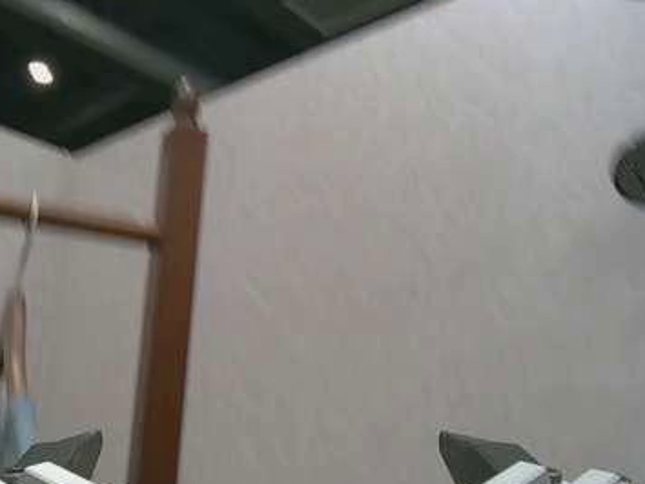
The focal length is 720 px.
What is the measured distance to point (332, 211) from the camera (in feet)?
5.507

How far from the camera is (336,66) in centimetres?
178.8

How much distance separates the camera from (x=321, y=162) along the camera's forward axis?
1743 mm

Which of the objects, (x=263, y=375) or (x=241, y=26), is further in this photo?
(x=241, y=26)

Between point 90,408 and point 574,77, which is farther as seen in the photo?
point 90,408

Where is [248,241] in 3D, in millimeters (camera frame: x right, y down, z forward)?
(-194, -2, 1843)

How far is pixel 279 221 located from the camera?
178.8 centimetres

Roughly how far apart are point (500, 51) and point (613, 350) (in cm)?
64.0

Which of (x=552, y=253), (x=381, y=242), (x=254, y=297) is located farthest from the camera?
(x=254, y=297)

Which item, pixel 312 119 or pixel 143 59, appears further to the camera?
pixel 143 59

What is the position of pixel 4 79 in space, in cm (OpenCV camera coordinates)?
(-265.6, -137.1, 576.3)

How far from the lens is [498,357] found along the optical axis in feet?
4.319

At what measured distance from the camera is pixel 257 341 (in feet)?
5.665

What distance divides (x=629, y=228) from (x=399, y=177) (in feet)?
1.617

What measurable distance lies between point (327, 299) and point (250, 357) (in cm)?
26.4

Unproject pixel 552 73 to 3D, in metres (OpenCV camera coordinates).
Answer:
(0.423, -0.312, 1.403)

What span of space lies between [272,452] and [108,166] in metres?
1.279

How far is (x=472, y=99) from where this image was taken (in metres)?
1.505

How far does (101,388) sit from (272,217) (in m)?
0.784

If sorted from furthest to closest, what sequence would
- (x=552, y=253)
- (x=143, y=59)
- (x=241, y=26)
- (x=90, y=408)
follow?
1. (x=241, y=26)
2. (x=143, y=59)
3. (x=90, y=408)
4. (x=552, y=253)

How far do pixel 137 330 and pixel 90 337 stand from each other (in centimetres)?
25.1

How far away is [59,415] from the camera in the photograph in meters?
2.213

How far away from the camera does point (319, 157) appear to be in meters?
1.752
